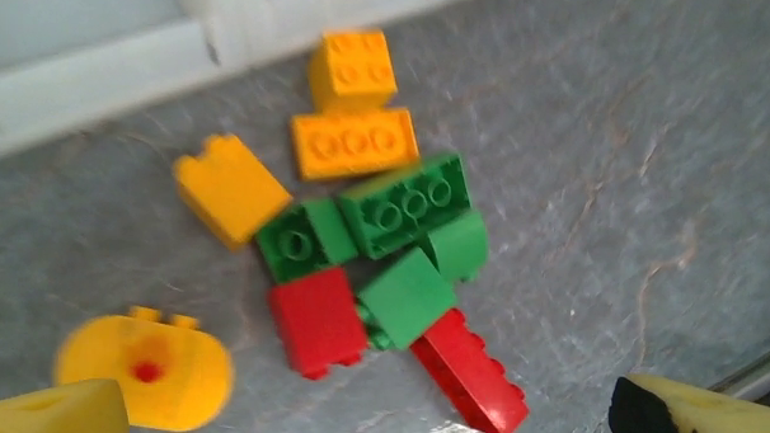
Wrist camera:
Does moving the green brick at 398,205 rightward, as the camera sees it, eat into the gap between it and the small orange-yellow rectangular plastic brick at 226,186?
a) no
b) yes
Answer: a
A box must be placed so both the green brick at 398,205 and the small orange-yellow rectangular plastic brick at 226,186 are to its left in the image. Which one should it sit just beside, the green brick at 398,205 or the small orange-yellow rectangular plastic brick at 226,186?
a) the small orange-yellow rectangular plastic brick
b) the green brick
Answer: b
